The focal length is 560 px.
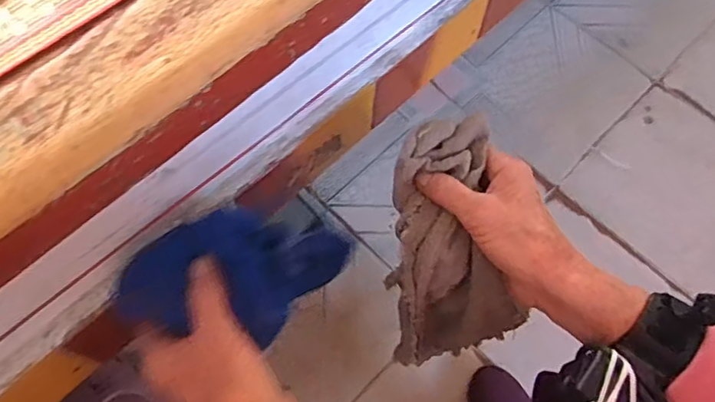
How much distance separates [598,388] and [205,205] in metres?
0.28

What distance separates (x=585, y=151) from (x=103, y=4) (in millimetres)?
827

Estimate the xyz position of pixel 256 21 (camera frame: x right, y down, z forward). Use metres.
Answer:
(-0.052, -0.092, 0.288)

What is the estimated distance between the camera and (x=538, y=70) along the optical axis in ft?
3.29

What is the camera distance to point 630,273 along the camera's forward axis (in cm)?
86.7

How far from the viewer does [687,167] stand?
0.94 meters

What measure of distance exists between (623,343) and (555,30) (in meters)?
0.81

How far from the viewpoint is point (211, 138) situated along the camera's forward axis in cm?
35.9

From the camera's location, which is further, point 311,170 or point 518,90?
point 518,90

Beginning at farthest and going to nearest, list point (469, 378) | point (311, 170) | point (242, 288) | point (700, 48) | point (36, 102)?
point (700, 48)
point (469, 378)
point (311, 170)
point (242, 288)
point (36, 102)

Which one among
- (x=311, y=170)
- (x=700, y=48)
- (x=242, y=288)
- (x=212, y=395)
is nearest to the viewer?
(x=212, y=395)

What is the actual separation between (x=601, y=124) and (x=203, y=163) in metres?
0.79

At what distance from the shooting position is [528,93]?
38.49 inches

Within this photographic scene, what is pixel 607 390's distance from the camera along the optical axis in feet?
1.06

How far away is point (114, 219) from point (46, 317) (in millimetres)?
88

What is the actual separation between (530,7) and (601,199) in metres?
0.39

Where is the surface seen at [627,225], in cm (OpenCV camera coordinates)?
(42.9, 4.0, 89.3)

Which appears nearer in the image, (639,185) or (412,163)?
(412,163)

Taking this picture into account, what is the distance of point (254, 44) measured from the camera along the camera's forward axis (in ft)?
0.95

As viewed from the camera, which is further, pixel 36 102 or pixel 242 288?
pixel 242 288

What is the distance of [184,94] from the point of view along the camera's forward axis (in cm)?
27.8

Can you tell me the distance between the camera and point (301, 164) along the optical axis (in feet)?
1.52

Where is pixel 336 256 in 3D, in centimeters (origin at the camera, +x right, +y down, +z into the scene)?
(-1.6, 4.2, 42.9)
